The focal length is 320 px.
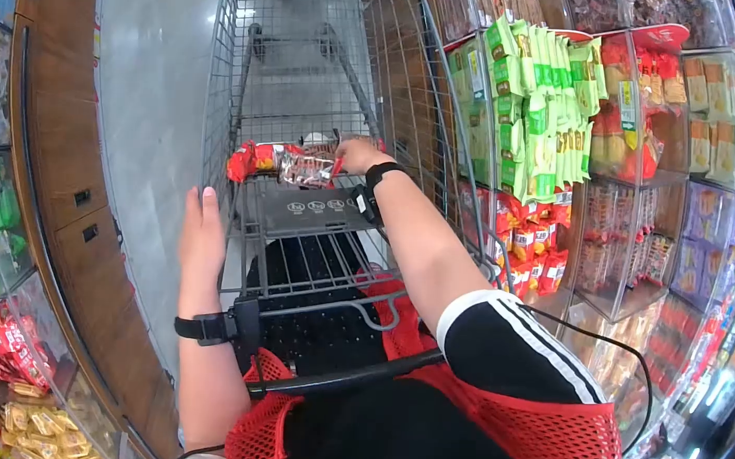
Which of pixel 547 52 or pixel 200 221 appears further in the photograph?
pixel 547 52

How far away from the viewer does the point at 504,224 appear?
0.641 m

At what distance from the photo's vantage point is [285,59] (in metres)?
1.154

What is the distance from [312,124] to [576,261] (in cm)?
119.1

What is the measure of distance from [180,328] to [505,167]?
0.551 m

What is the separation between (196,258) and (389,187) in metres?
0.276

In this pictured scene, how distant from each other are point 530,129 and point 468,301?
0.330 metres

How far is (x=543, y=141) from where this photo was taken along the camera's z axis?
472 mm

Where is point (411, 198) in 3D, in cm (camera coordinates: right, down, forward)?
(5.8, -4.0, 42.2)

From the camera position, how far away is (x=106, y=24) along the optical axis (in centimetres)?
77.9

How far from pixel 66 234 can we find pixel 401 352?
38.18 inches

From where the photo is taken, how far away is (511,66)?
1.468 feet

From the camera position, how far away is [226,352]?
325 millimetres

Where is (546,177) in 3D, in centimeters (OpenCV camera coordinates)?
(35.0, -8.8, 54.5)

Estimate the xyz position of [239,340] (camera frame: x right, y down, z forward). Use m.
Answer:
(-0.146, 0.136, 0.344)

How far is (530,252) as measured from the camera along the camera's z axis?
28.47 inches

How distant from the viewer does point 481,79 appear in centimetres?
52.3

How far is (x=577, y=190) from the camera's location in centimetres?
66.6

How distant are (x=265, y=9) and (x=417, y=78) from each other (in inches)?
30.94
